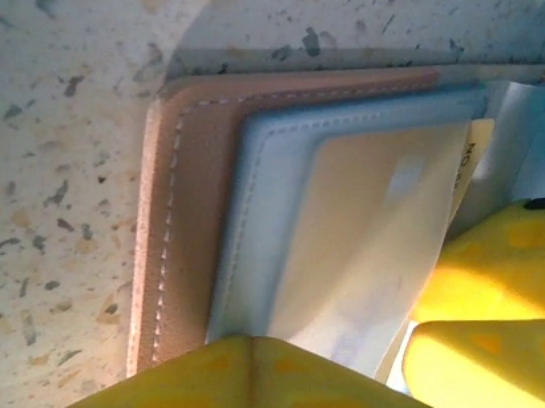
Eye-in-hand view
**what is distance of the card holder at (180, 243) to the camera
Report lengths in m.**
Around 0.076 meters.

**Of the two, point (96, 144) and point (480, 4), which is closest to the camera?**
Point (96, 144).

**Report the depth value at point (200, 65). Report lengths in m.**
Around 0.068 meters.

**Need to know the nearer one: point (363, 95) or point (491, 28).**
Point (363, 95).

**What is the distance between the camera and point (277, 117)? Report lengths in m.**
Around 0.073 meters.

**Point (491, 326) and the card holder at (180, 243): distance? Report lengths in m.**
Around 0.063 meters.

